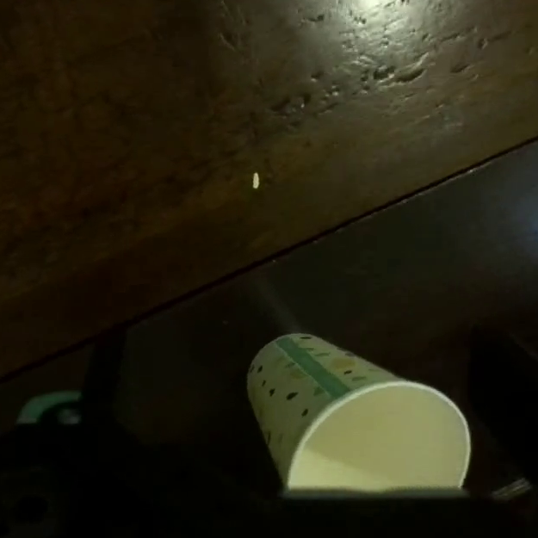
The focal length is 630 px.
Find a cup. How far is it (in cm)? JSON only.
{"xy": [362, 429], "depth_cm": 35.6}
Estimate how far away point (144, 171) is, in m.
0.35
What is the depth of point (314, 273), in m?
0.38
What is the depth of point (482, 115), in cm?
37.8
